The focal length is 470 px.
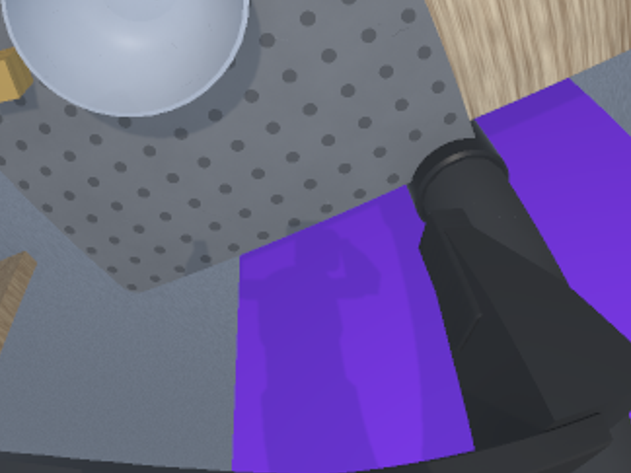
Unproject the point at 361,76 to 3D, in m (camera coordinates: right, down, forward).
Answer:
(0.036, -0.115, 0.326)

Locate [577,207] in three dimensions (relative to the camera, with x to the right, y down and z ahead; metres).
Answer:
(0.380, -0.026, 0.604)

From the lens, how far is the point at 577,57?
13.11 inches

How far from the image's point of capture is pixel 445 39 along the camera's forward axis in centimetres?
31.3

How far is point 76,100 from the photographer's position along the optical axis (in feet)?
0.825

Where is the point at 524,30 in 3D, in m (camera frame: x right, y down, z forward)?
(0.169, -0.150, 0.313)

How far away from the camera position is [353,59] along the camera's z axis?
31.5cm

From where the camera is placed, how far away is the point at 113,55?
0.273 meters

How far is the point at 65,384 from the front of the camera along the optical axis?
95.33 inches

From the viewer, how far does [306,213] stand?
1.359 feet

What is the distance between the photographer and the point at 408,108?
13.73 inches

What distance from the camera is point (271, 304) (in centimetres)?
72.3
